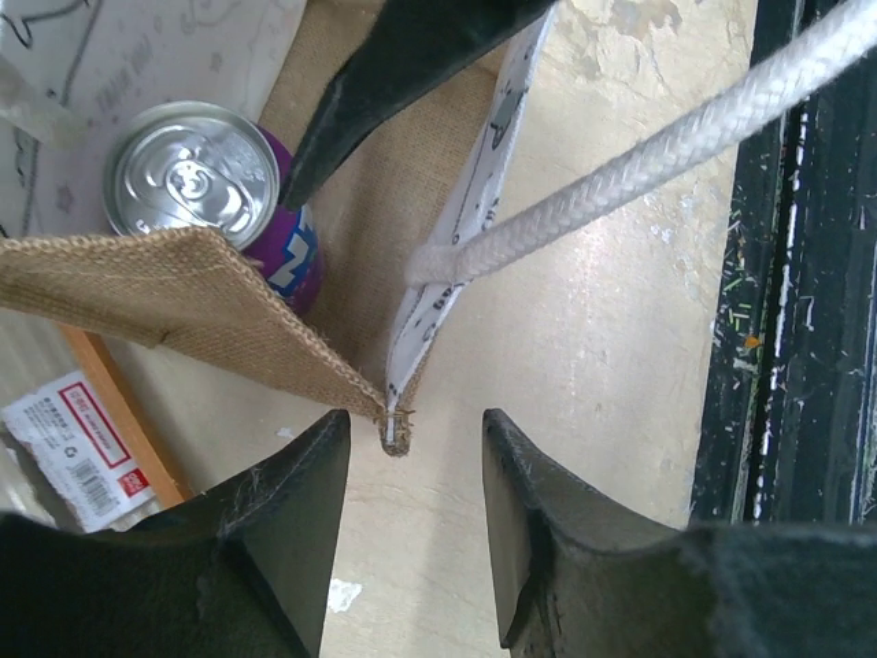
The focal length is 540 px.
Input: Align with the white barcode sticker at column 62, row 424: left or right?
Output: Left, I think.
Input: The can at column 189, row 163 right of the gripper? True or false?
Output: False
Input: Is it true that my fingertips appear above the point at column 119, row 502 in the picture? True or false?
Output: True.
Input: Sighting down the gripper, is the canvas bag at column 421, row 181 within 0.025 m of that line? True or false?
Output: False
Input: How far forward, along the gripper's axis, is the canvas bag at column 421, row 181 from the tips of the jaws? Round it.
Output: Roughly 18 cm ahead of the tips.
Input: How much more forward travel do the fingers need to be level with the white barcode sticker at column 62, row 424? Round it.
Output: 5 cm or so.
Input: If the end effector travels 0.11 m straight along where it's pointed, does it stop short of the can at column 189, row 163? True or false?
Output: False
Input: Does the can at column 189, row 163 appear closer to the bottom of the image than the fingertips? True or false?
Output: False.
